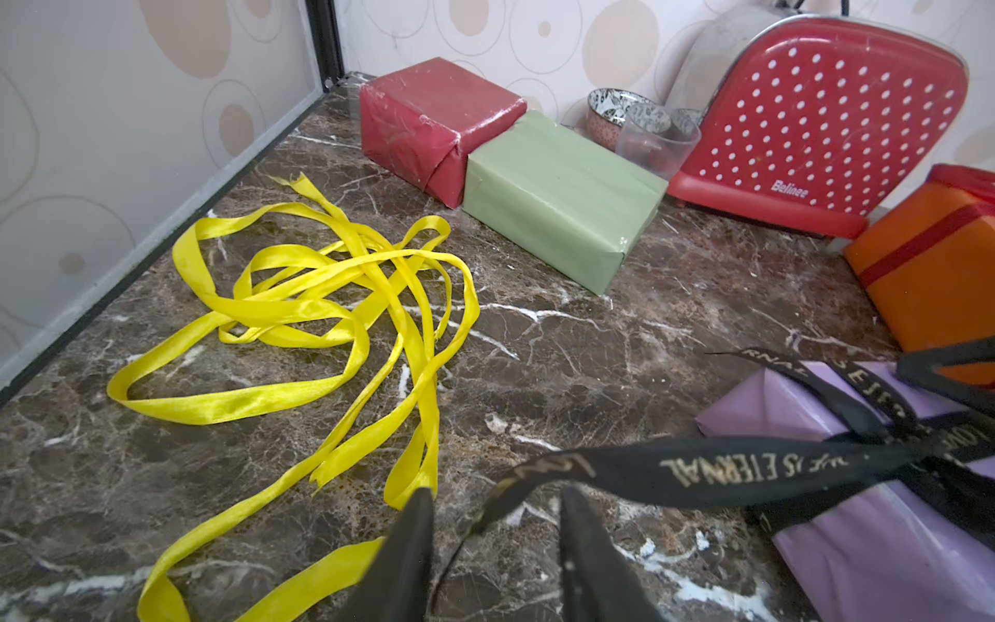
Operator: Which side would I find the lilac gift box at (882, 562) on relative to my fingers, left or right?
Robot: Easy: right.
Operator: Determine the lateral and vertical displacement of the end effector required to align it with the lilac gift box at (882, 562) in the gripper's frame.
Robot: Shift 184 mm right and 85 mm down.
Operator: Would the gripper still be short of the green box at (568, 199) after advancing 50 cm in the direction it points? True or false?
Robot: false
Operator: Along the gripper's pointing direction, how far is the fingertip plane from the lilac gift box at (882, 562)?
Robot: Close to 34 mm.
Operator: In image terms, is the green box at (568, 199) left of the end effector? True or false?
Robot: false
